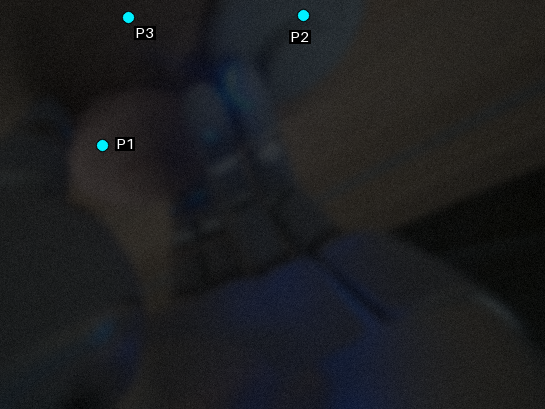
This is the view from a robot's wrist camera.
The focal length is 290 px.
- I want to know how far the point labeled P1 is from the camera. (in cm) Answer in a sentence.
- From where the picture was taken, the point labeled P1 is about 11.7 centimeters away.
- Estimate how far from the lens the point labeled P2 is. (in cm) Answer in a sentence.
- Seen from the camera, the point labeled P2 lies at a depth of 10.4 centimeters.
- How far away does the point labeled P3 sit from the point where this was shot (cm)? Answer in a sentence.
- Relative to the camera, the point labeled P3 sits at a depth of 9.8 centimeters.
